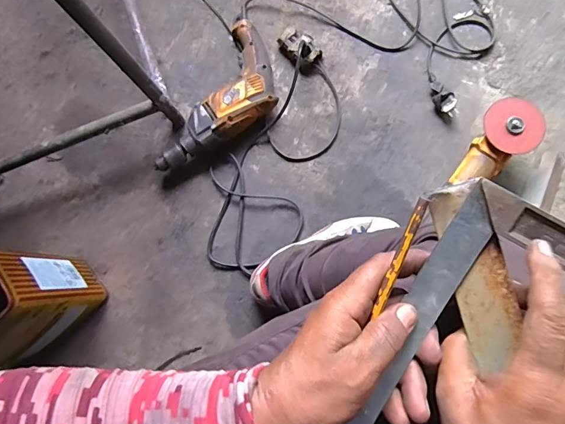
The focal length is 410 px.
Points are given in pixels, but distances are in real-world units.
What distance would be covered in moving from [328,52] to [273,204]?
344 mm

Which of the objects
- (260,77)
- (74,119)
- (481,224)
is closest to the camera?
(481,224)

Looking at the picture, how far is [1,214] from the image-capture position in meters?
0.870

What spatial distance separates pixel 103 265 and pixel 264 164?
1.205 feet

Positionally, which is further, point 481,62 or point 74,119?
point 74,119

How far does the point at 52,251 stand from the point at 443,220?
798 mm

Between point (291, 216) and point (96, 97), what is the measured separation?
501 mm

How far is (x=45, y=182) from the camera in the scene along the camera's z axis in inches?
33.98

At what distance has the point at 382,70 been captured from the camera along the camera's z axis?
0.821 meters

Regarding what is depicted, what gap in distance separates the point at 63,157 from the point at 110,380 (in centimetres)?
69.4

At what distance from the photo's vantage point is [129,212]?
0.830m

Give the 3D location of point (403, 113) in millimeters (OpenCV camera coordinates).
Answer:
(248, -202, 803)

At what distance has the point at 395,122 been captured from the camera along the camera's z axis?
80.3cm

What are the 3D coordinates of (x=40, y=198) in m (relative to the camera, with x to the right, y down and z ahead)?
(-0.490, -0.031, 0.860)

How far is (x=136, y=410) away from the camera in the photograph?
27.6 centimetres

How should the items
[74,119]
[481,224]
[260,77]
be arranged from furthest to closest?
[74,119] → [260,77] → [481,224]

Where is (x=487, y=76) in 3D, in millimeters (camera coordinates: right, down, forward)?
(423, -280, 798)

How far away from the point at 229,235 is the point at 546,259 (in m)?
0.614

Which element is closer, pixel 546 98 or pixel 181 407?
pixel 181 407

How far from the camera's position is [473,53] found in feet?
2.643

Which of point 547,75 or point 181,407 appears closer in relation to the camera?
point 181,407

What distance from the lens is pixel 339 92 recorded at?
82.1 cm

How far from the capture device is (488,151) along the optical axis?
2.316ft
